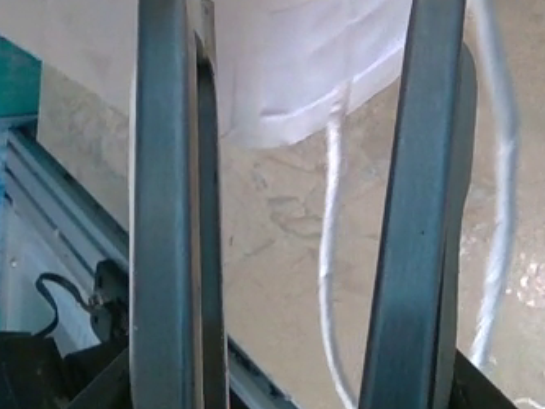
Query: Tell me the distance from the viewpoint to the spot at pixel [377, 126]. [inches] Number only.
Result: 11.3
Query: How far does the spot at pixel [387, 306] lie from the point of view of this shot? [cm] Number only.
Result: 7.6
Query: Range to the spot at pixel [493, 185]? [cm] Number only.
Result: 24.8
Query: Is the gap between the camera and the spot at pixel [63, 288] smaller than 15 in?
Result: no
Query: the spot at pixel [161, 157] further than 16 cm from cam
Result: no
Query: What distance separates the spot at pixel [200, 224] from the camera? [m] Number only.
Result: 0.086
